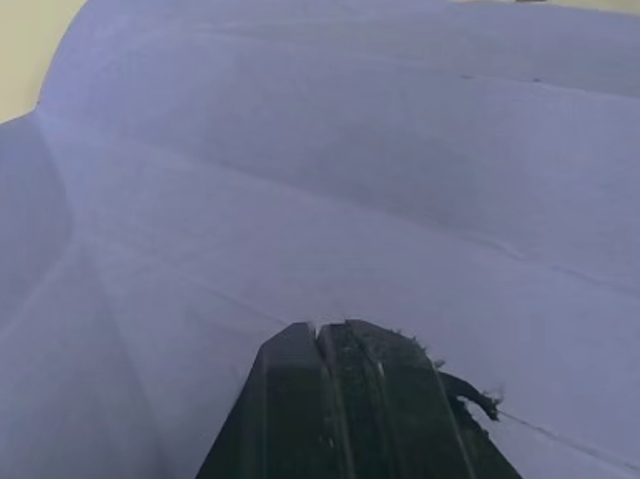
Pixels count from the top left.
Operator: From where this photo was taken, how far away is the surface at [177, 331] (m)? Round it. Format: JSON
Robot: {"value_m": 0.11}
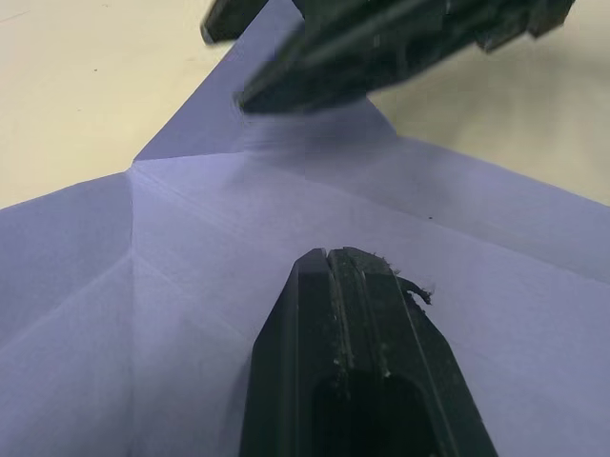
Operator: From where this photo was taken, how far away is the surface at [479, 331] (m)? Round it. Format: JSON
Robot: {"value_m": 0.09}
